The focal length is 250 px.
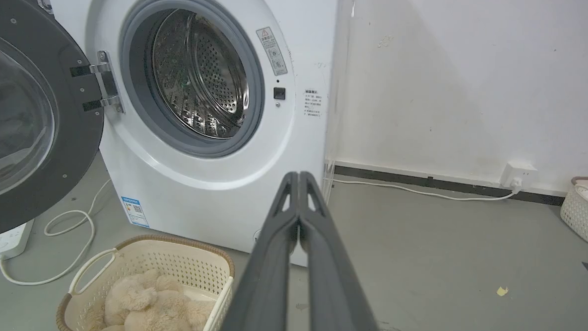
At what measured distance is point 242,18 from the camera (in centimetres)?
40.9

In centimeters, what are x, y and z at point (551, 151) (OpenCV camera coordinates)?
(92.1, -4.9, 83.2)

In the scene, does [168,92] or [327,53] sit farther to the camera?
[168,92]

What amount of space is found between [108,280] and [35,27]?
1.687 feet

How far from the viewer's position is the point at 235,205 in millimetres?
600

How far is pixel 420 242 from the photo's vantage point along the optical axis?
2.503ft

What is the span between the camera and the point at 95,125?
53.3 centimetres

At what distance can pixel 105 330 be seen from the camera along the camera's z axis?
0.46 metres

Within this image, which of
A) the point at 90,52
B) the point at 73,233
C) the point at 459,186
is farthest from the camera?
the point at 459,186

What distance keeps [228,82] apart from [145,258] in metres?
0.59

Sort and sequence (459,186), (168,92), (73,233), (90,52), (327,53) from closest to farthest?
(327,53)
(90,52)
(168,92)
(73,233)
(459,186)

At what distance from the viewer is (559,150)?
0.82 m

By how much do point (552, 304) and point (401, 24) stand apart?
88.5 cm

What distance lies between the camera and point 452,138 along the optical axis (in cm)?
89.9

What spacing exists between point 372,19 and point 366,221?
67.6cm

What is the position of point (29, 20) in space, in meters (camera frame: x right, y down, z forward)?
(-0.465, -0.254, 0.391)

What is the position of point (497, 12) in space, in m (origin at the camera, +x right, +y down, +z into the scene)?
(0.607, -0.457, 0.694)

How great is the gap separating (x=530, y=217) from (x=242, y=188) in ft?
3.36

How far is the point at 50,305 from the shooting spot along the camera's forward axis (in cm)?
56.4

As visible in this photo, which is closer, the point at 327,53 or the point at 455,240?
the point at 327,53

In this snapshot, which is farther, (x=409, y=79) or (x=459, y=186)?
(x=459, y=186)

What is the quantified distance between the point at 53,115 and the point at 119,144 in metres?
0.16

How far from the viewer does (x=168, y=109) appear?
63.2cm
